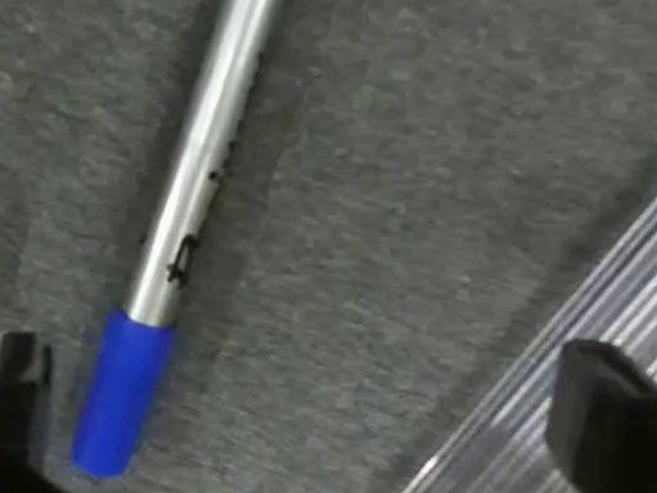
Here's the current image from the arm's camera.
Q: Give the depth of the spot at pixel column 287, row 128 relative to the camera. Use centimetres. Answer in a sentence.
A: The z-distance from the camera to the spot at pixel column 287, row 128 is 23.6 centimetres.
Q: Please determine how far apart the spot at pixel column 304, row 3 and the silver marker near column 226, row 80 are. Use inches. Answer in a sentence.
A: In the real scene, the spot at pixel column 304, row 3 and the silver marker near column 226, row 80 are separated by 1.0 inches, point to point.
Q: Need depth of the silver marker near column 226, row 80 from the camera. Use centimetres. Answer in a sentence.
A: The silver marker near column 226, row 80 sits 22.0 centimetres from the camera.
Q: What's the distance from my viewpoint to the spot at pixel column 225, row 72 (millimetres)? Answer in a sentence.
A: Along the camera's viewing axis, the spot at pixel column 225, row 72 is 220 millimetres out.
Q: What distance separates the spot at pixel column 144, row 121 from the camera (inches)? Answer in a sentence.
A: The z-distance from the camera to the spot at pixel column 144, row 121 is 9.0 inches.
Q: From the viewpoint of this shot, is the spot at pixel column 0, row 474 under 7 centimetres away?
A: no
